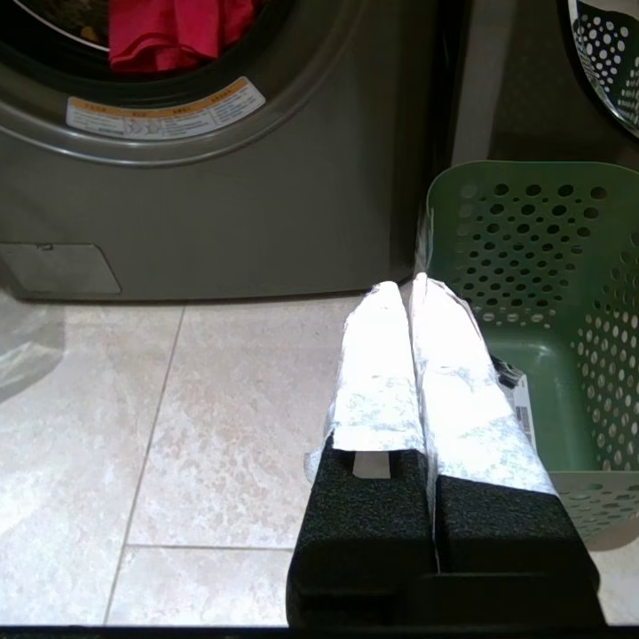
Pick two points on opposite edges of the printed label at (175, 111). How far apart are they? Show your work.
Actual size ≈ 24.7 cm
Edge pixels: (68, 124), (264, 101)
Apparent size = √((264 − 68)² + (124 − 101)²) = 197 px
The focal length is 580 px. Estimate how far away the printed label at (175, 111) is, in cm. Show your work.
Distance = focal length × actual size ÷ apparent size = 580 × 24.7 ÷ 197 = 72.7 cm
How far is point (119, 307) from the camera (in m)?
0.953
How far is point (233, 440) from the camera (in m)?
0.805
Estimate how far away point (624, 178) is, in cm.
66.1
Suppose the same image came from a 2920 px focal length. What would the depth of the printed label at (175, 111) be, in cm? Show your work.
Distance = focal length × actual size ÷ apparent size = 2920 × 24.7 ÷ 197 = 366.1 cm
